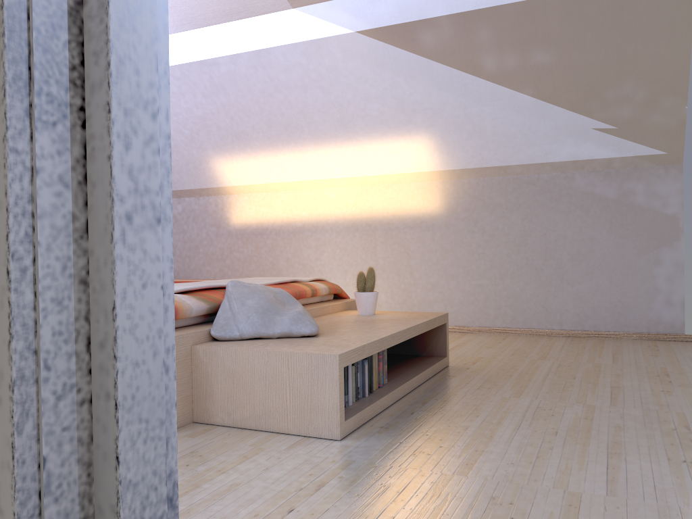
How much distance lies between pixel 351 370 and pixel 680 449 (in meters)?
1.17

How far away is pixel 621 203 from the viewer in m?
4.35

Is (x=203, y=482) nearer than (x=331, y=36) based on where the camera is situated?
Yes

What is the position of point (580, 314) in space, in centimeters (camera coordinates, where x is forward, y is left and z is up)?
(447, -175, -41)

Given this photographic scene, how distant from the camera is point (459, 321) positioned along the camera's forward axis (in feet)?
15.9

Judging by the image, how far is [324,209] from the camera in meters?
5.34

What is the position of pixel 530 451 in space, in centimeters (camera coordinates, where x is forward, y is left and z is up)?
(196, -60, -63)

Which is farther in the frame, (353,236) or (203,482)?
(353,236)

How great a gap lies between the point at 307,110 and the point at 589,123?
211 cm

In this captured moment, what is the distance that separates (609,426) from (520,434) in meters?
0.37

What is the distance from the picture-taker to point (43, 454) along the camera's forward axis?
56 centimetres

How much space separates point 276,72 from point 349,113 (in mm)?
638

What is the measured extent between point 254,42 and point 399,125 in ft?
4.12

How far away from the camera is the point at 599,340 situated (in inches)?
169

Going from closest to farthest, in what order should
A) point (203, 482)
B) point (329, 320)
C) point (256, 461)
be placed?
point (203, 482) → point (256, 461) → point (329, 320)

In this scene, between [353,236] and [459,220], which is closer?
[459,220]

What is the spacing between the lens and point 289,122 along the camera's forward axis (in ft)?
16.2

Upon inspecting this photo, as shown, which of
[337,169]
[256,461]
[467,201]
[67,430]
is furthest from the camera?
[337,169]

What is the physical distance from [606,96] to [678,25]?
586mm

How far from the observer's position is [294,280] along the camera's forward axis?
358 centimetres

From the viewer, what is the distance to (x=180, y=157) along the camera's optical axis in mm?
5591

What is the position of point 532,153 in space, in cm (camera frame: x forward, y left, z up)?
(447, -139, 79)

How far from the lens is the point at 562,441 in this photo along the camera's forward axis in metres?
2.06
